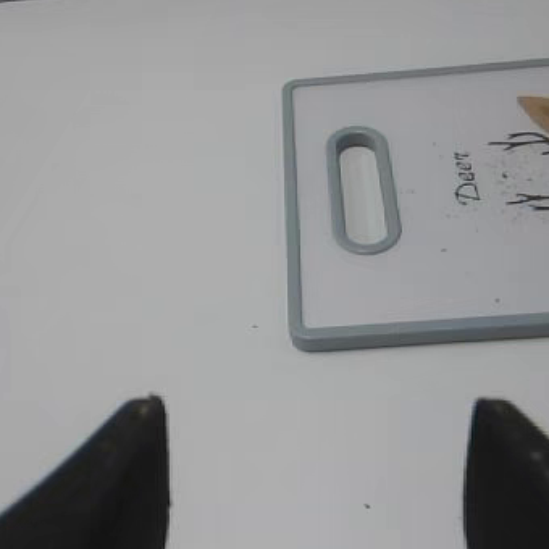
Question: The board at [314, 331]: how far in front of the fingers, along the direction the hand points (cm)? Round it. Number only.
Answer: 28

